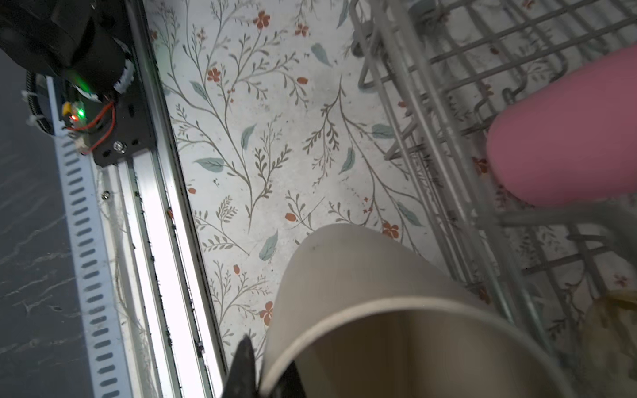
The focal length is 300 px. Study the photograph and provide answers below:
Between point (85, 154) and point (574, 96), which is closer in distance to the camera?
point (574, 96)

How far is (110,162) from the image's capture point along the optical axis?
0.285 metres

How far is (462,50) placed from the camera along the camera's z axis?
31.3 centimetres

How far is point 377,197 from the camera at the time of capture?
0.966ft

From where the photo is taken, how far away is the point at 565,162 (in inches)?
7.99

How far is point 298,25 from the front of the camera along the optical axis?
31.4cm

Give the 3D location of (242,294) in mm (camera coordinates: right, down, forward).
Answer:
(-74, 85, 279)

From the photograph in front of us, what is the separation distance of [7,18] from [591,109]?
359 millimetres

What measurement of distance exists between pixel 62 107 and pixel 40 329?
229mm

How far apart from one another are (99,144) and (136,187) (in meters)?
0.059

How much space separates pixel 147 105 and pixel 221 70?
0.296 ft

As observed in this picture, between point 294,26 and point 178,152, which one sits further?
point 294,26

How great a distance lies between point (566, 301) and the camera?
11.35 inches

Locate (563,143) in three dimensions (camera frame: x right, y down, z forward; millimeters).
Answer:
(136, -31, 197)

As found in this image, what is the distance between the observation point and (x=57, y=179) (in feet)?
0.934

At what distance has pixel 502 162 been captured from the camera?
241 millimetres

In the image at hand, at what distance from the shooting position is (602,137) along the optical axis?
0.592 feet

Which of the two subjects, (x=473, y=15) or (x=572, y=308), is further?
(x=473, y=15)

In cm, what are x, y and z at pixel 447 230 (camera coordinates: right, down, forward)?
(11.1, 2.6, 29.2)

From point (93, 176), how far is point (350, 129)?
0.278m

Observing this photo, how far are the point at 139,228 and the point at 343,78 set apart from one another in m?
0.256
